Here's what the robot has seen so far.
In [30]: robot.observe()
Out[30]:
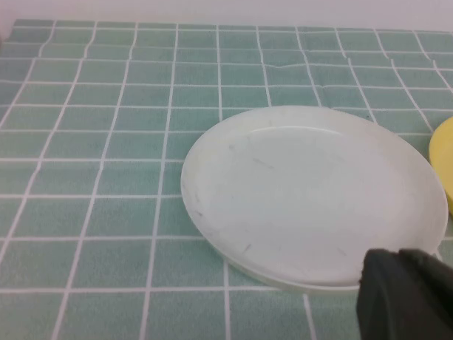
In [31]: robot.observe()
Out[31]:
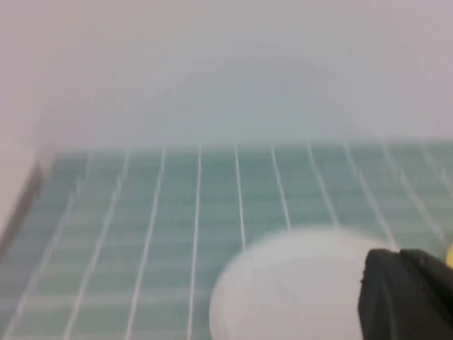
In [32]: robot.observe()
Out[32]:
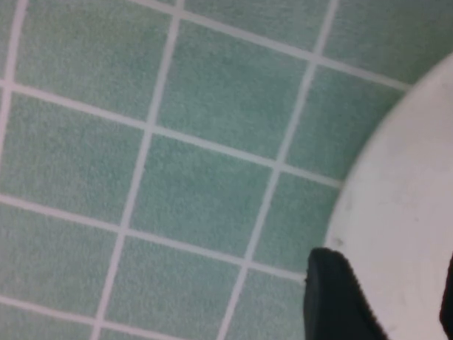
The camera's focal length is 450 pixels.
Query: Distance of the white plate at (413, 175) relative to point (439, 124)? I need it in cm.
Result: I get 2.0 cm.
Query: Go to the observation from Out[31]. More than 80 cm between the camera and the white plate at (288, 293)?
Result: No
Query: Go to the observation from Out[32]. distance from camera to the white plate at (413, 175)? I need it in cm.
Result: Close to 16.8 cm.
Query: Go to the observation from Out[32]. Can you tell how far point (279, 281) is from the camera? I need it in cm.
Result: About 17.6 cm from the camera.
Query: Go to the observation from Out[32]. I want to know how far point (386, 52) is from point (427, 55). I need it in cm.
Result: Close to 1.4 cm.
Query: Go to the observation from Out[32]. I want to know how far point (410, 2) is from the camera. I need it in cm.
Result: Roughly 15.6 cm.
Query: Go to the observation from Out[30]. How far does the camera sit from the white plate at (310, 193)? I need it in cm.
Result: I'd say 35.0 cm.
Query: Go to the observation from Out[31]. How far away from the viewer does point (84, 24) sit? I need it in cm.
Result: 52.0 cm, roughly.
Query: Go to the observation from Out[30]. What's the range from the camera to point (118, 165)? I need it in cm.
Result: About 37.0 cm from the camera.
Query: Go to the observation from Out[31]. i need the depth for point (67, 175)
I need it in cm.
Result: Looks like 59.3 cm.
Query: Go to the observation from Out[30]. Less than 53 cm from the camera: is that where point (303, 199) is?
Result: Yes
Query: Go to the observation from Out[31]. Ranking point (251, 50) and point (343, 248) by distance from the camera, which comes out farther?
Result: Point (251, 50) sits farther back.
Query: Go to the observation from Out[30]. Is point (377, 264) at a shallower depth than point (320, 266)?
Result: Yes
